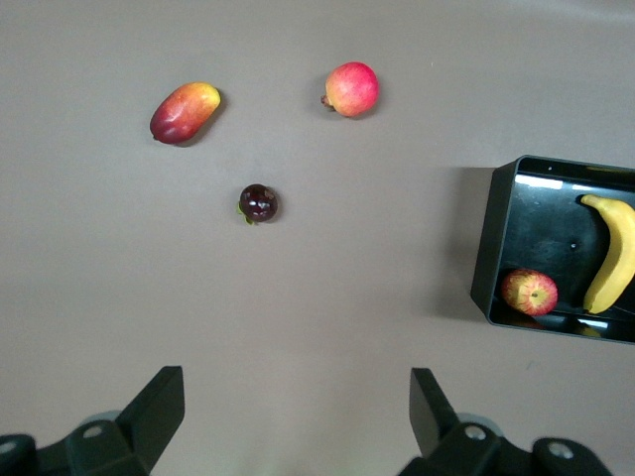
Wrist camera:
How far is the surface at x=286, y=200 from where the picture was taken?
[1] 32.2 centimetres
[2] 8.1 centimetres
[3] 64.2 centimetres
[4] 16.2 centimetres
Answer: 3
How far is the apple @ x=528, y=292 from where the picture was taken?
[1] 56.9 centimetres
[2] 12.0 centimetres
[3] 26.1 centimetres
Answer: 1
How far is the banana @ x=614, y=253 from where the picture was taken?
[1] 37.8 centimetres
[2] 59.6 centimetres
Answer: 2
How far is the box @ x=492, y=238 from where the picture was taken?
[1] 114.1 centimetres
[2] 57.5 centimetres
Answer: 2
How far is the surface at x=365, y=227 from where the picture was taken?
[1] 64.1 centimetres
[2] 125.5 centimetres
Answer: 1
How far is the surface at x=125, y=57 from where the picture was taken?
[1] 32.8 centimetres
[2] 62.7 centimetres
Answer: 2
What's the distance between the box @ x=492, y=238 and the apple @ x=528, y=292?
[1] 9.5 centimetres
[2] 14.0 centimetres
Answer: 1
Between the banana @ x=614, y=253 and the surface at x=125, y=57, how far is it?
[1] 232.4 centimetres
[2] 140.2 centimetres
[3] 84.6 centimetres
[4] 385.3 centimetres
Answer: 3
